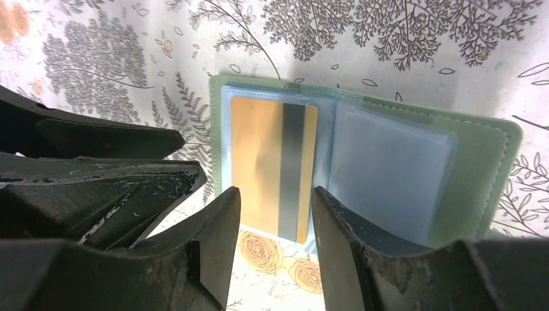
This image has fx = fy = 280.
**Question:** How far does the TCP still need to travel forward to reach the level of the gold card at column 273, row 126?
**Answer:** 1.3 in

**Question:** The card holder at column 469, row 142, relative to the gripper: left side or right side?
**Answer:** right

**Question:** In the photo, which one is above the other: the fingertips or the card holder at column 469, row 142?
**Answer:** the card holder at column 469, row 142

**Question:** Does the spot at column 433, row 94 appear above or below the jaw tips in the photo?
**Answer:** above

